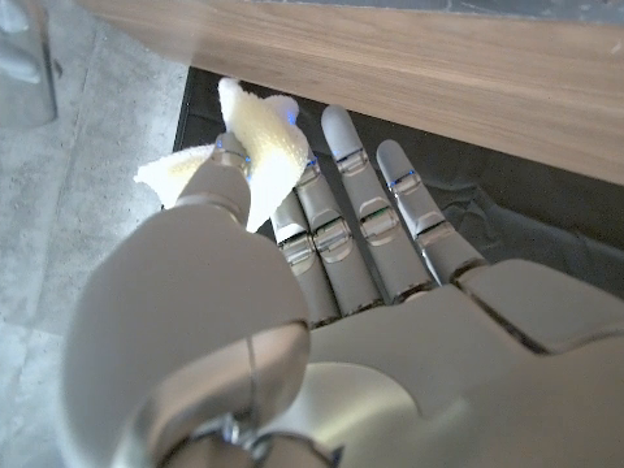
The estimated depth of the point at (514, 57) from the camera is 8.3 inches.
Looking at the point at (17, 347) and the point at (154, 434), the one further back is the point at (17, 347).
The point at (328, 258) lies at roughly 4.7 inches from the camera.
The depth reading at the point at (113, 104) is 29.2 inches.
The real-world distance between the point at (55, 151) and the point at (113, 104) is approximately 6.3 inches.
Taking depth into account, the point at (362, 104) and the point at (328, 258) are 15.1 inches apart.
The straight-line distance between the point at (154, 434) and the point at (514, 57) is 11.2 inches.
